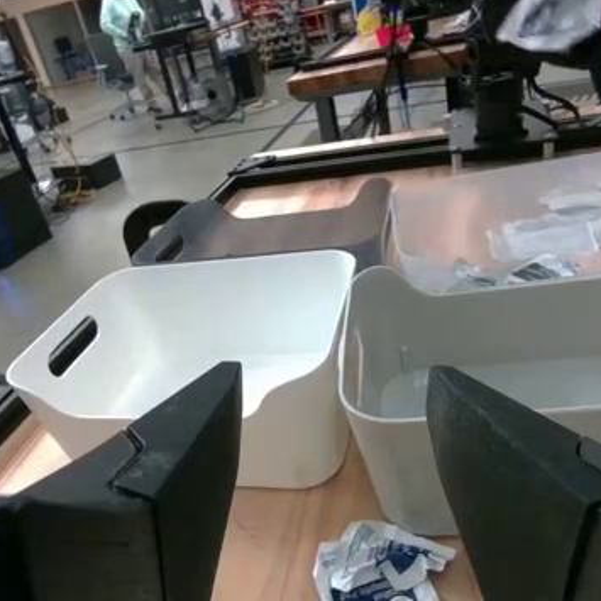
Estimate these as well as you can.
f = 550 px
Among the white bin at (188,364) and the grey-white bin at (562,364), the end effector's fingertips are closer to the grey-white bin.
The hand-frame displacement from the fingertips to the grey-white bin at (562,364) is 15.9 cm right, 10.1 cm down and 21.8 cm forward.
